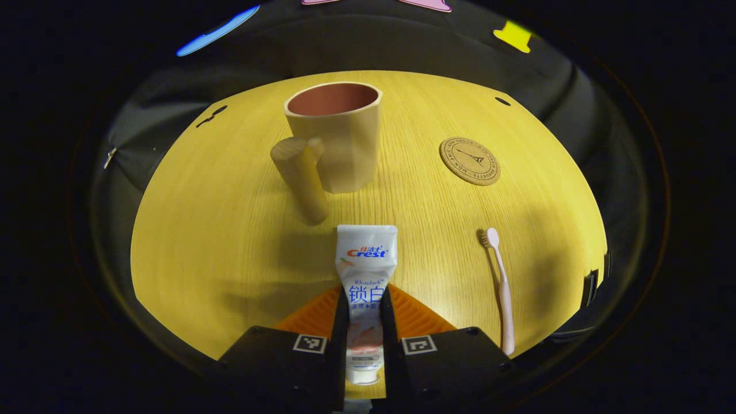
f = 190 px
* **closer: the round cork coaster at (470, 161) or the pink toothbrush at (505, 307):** pink toothbrush
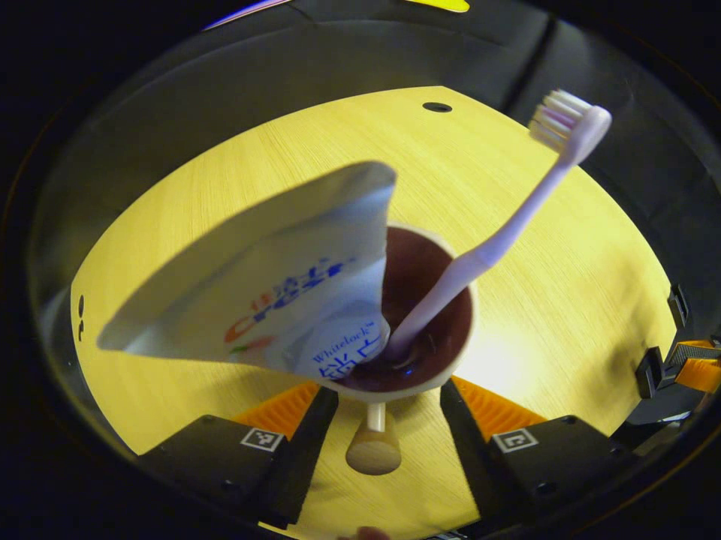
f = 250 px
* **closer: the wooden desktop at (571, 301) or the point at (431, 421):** point at (431, 421)
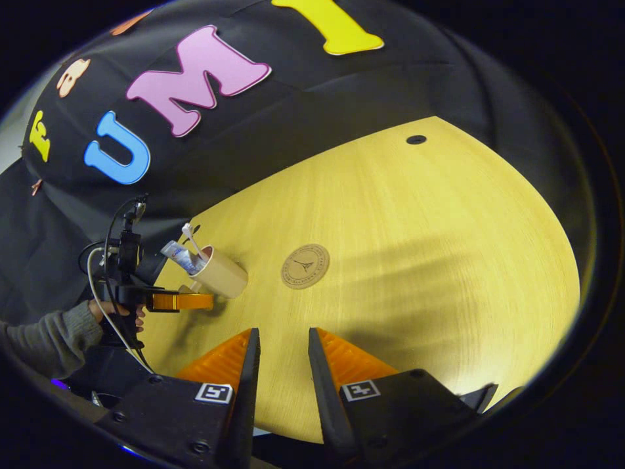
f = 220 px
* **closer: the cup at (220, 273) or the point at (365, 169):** cup at (220, 273)
